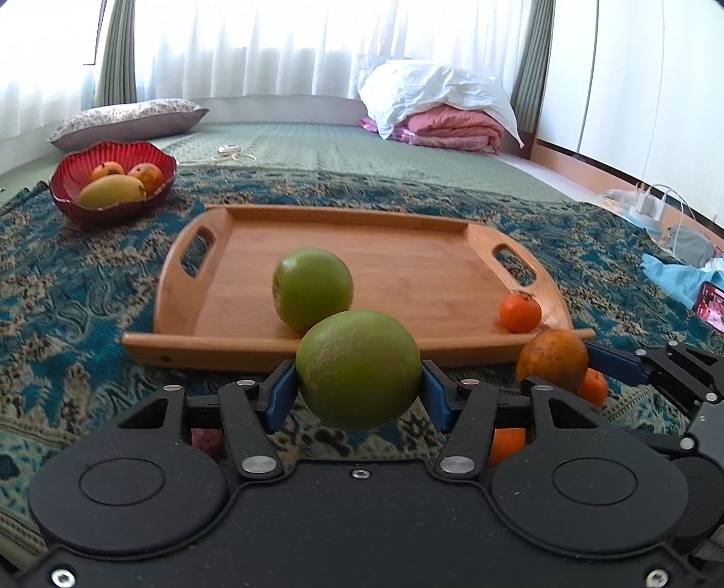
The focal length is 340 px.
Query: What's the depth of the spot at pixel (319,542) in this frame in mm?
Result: roughly 41 millimetres
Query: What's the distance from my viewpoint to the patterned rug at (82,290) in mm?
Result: roughly 254 millimetres
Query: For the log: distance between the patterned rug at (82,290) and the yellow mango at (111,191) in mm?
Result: roughly 182 millimetres
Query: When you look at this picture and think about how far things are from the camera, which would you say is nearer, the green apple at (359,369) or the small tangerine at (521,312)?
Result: the green apple
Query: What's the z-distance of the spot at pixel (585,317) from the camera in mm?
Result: roughly 321 millimetres
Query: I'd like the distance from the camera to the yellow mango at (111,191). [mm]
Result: roughly 360 millimetres
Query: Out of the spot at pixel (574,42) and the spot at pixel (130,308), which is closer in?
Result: the spot at pixel (130,308)
